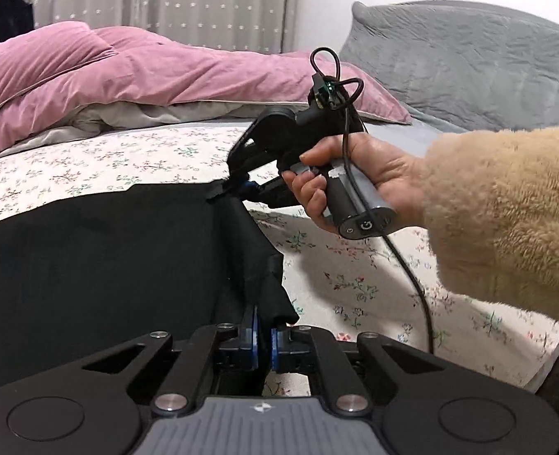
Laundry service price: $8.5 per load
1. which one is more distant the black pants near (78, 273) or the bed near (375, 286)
the bed
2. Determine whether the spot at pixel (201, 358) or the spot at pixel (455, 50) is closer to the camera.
the spot at pixel (201, 358)
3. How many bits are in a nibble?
Four bits
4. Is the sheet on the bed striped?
No, the sheet has a small floral pattern rather than stripes.
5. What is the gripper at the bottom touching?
It is touching a piece of black fabric.
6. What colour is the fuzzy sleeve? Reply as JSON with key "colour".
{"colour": "beige"}
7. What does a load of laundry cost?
A load of laundry costs $8.5.
